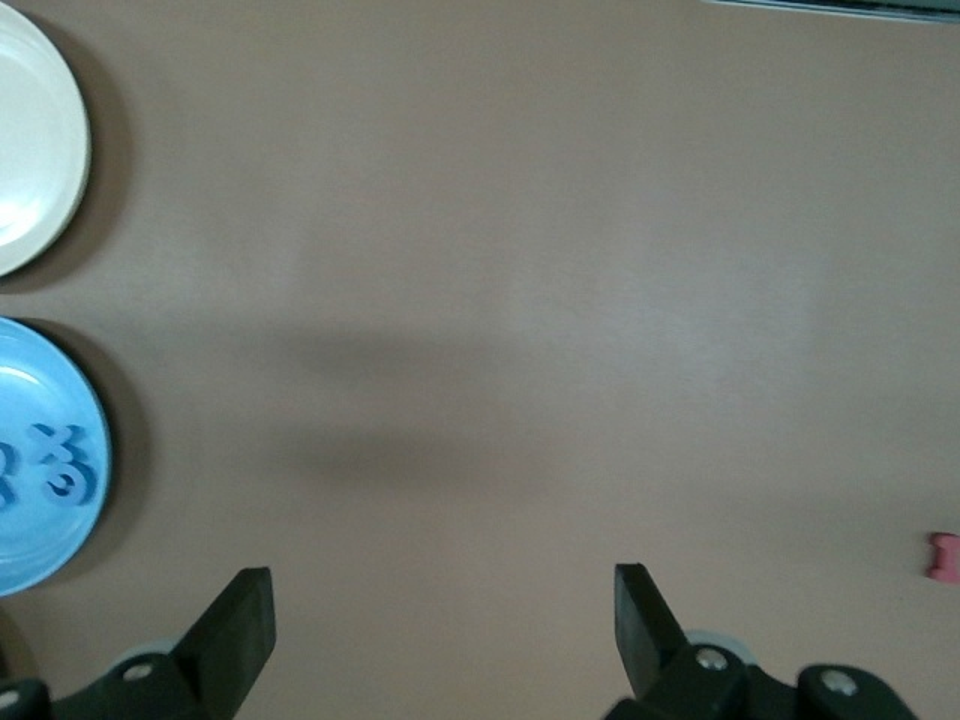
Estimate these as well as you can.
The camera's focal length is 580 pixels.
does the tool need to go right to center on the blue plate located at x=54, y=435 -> No.
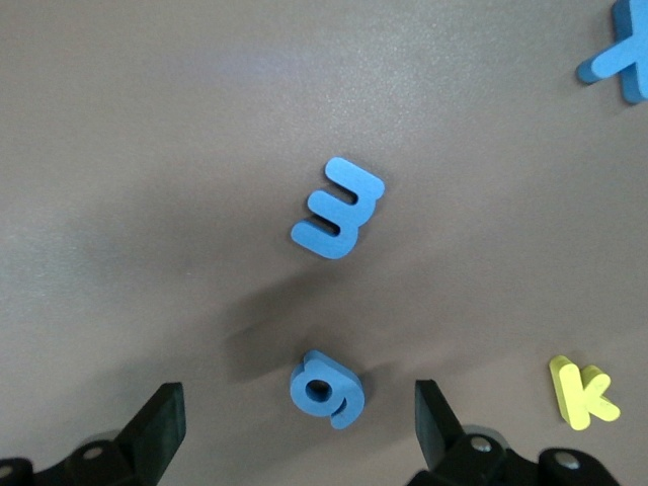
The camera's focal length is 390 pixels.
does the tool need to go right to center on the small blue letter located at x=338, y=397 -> Yes.
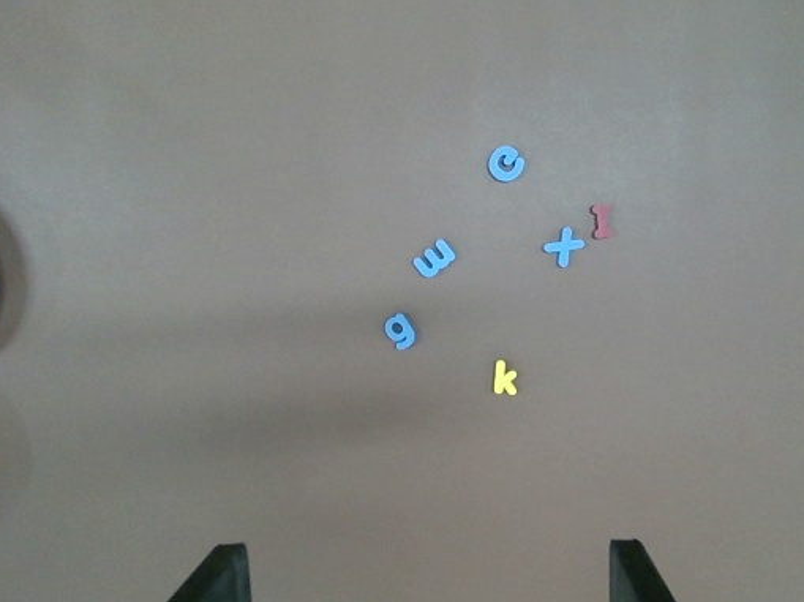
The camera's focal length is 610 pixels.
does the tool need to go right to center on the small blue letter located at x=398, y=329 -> No.
